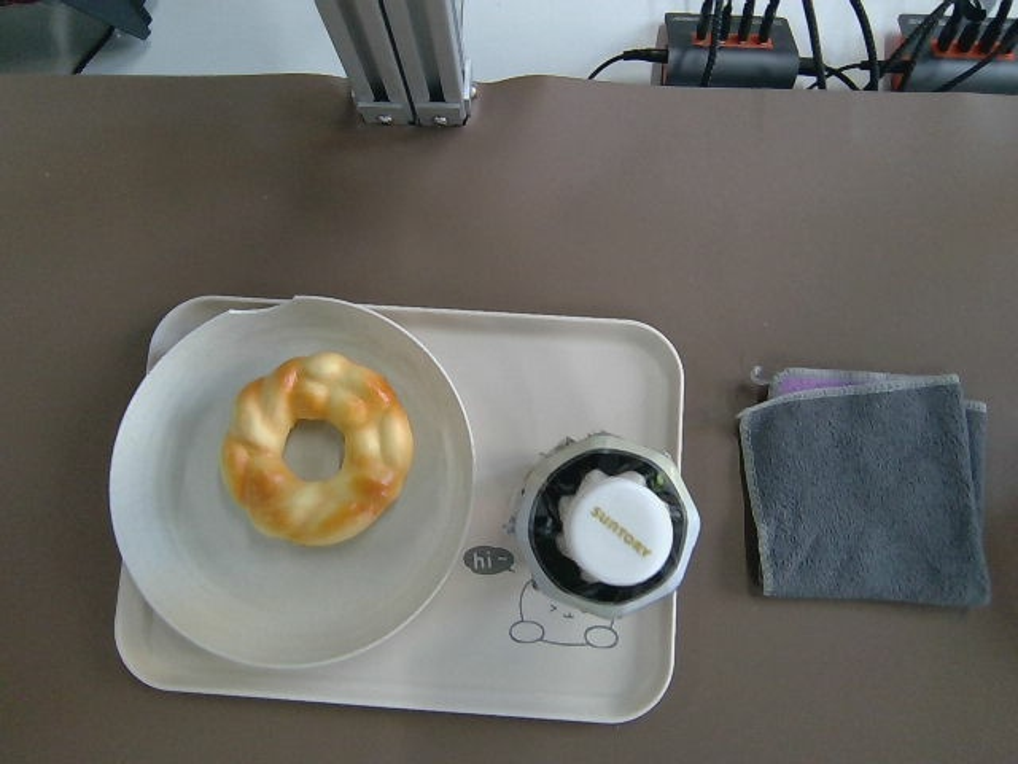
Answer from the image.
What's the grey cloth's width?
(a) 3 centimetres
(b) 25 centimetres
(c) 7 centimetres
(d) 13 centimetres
(d) 13 centimetres
